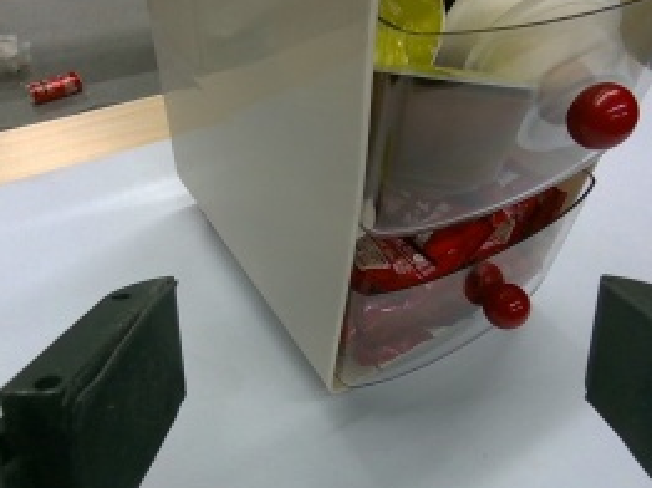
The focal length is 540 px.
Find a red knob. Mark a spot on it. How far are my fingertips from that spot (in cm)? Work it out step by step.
Where the fingertips would meet: pixel (389, 302), depth ≈ 11.4 cm
Red knob: pixel (605, 108), depth ≈ 13.8 cm
Forward = object depth - fingertip depth = 13.8 - 11.4 = 2.4 cm
Right of the fingertips ≈ 5.8 cm
Down from the fingertips ≈ -4.8 cm
Total distance = sqrt(forward^2 + right^2 + down^2) = sqrt(2.4^2 + 5.8^2 + (-4.8)^2) = 7.9 cm
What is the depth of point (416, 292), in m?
0.188
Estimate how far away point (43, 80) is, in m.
1.577
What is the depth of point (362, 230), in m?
0.153
